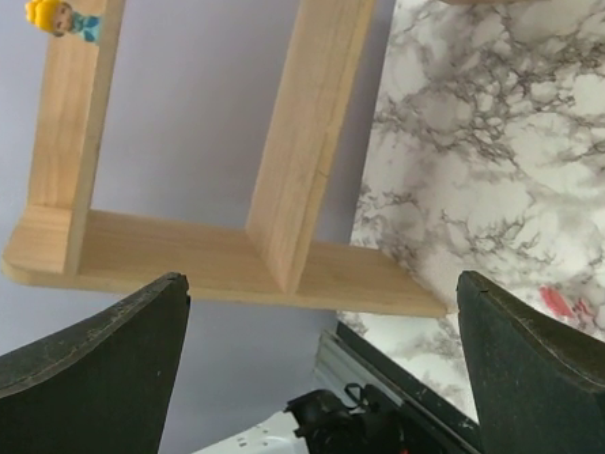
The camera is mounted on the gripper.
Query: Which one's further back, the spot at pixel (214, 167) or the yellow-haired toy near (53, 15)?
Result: The spot at pixel (214, 167) is the farther one.
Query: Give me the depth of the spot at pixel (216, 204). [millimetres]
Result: It's roughly 866 mm from the lens.
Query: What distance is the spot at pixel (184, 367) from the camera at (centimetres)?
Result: Estimated at 89.2 cm.
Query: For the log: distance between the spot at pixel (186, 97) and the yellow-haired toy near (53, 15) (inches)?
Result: About 14.8 in apart.
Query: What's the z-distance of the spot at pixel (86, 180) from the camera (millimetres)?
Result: It's roughly 482 mm from the lens.
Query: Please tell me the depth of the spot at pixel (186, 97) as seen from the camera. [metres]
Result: 0.823 m from the camera.
